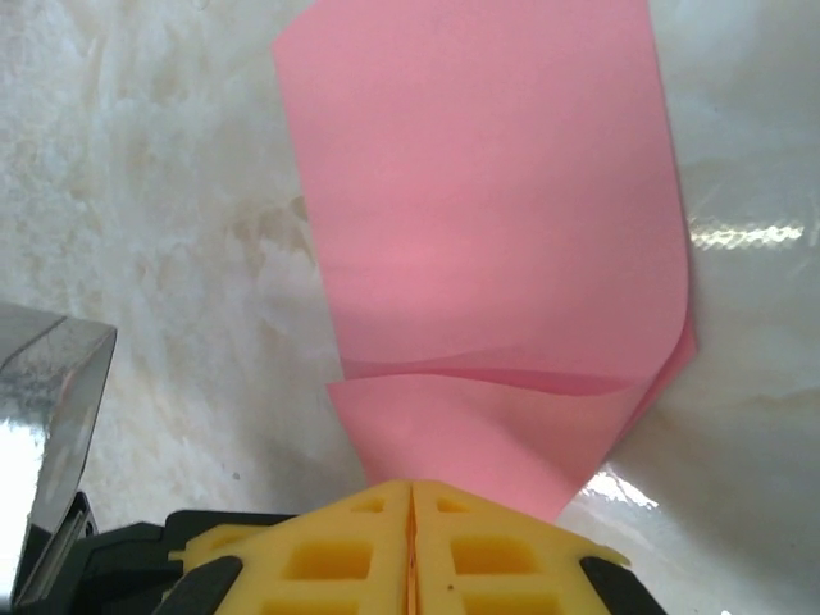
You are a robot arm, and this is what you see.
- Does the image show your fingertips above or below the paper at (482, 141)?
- below
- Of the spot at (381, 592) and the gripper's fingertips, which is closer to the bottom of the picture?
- the spot at (381, 592)
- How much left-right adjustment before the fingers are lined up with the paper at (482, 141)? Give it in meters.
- right 0.015 meters
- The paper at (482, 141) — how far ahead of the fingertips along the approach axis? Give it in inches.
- 1.7 inches
